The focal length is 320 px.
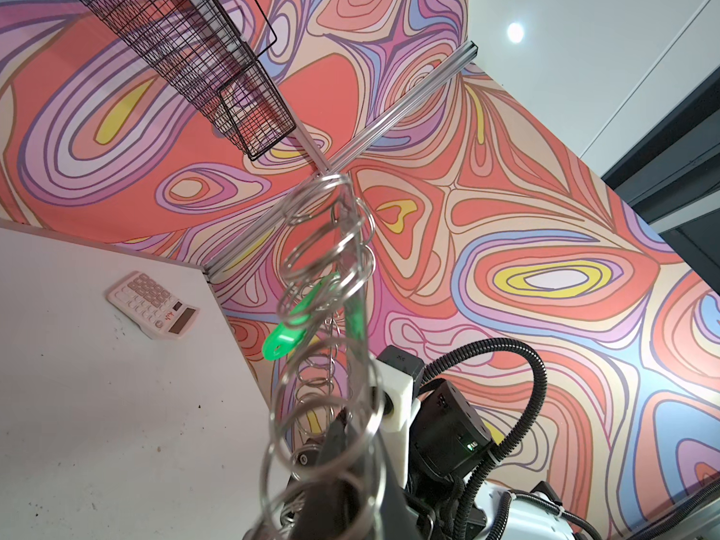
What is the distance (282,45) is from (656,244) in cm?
86.1

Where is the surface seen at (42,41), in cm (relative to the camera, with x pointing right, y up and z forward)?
(-40.1, 27.0, 38.6)

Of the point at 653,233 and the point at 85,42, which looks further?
the point at 653,233

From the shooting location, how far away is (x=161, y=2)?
0.417 metres

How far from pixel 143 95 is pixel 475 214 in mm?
724

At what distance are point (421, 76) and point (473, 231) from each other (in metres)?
0.433

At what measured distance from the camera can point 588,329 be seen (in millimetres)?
719

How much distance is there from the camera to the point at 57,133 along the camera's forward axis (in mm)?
469

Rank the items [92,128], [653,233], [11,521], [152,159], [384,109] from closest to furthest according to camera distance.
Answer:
[11,521] → [92,128] → [152,159] → [653,233] → [384,109]

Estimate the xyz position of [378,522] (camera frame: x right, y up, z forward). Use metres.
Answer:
(0.003, -0.044, 0.062)

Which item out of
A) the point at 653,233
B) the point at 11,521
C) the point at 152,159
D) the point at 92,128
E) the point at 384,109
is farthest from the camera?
the point at 384,109

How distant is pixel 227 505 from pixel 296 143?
2.316ft

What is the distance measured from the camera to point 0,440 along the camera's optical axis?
34.7 centimetres

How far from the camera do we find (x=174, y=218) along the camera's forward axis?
741 mm

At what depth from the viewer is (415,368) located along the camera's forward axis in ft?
0.723

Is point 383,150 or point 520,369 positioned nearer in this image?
point 520,369

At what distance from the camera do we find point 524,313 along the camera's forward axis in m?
0.752

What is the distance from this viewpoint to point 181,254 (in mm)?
845

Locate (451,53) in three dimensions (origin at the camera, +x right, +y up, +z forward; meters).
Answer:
(0.249, 0.556, 0.872)

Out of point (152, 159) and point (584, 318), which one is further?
point (584, 318)

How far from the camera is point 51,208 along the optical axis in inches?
21.47

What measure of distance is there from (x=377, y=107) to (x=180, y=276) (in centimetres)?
66.2

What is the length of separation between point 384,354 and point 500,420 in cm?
64.6
